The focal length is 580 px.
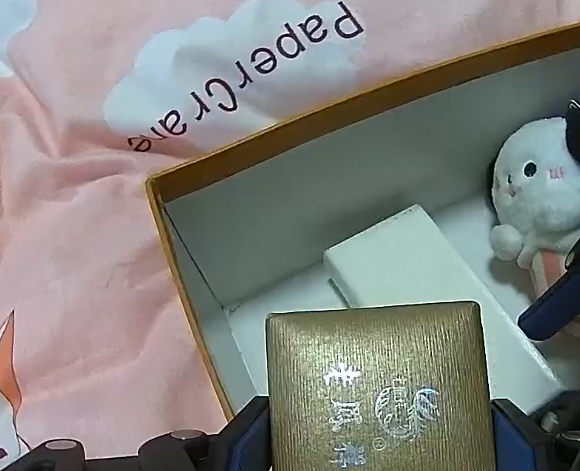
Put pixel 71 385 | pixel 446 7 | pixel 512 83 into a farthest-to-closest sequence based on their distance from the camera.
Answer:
1. pixel 446 7
2. pixel 71 385
3. pixel 512 83

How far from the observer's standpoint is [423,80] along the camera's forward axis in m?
0.23

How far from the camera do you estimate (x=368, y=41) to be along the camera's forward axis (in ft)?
1.08

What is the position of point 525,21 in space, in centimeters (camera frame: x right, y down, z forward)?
(14.4, -13.9, 32.5)

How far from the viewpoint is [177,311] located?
11.76 inches

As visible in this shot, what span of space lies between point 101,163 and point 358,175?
17.0cm

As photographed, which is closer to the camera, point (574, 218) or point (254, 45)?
point (574, 218)

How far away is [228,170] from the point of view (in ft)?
0.75

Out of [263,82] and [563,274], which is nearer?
[563,274]

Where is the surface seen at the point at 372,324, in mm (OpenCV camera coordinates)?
(21, 22, 142)

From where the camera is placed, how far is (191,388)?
27.5 cm

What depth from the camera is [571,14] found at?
331mm

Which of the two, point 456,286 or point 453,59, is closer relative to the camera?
point 453,59

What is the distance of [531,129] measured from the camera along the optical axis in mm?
261

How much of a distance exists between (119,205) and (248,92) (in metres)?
0.10

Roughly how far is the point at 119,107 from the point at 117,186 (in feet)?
0.16

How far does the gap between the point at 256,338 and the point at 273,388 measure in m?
0.15

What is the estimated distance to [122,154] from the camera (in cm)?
34.7

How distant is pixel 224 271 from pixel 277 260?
29 mm

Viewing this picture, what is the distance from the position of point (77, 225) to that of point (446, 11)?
256 millimetres

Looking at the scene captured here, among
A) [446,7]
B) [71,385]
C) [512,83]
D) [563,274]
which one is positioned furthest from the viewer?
[446,7]

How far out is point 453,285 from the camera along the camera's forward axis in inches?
10.97

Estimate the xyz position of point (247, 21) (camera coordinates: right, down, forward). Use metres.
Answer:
(-0.029, -0.130, 0.334)
